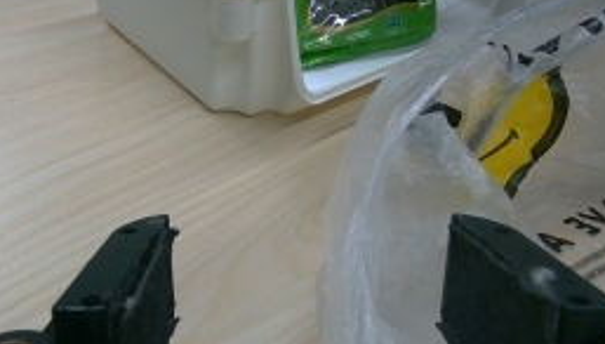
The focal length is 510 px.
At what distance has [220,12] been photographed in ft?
0.774

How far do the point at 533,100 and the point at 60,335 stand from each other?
230mm

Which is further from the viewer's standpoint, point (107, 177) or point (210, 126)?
point (210, 126)

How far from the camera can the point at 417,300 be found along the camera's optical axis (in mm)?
136

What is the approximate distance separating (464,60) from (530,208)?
106 mm

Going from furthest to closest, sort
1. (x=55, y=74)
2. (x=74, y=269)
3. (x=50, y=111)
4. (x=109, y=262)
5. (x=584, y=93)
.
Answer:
(x=55, y=74) → (x=50, y=111) → (x=584, y=93) → (x=74, y=269) → (x=109, y=262)

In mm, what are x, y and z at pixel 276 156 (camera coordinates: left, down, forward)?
(14, -8, 271)

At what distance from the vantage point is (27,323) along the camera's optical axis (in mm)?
178

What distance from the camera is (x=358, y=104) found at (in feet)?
1.043

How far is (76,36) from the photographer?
344mm

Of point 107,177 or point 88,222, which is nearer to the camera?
point 88,222

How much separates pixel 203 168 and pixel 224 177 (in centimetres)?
1.3

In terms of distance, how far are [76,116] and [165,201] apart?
86 millimetres

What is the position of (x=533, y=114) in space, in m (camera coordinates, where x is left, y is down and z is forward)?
(-0.105, -0.026, 0.244)

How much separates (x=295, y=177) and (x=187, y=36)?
0.094 m

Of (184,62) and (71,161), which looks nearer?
(71,161)

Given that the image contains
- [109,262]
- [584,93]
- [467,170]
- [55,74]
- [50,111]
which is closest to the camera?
[109,262]

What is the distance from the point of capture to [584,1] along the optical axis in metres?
0.203

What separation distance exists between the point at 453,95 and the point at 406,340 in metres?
0.089

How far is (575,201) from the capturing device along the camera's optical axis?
0.264m

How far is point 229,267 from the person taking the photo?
0.211 metres

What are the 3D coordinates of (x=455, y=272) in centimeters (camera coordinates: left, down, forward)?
(-2.8, 1.9, 9.6)

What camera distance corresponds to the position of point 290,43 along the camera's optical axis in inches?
9.81
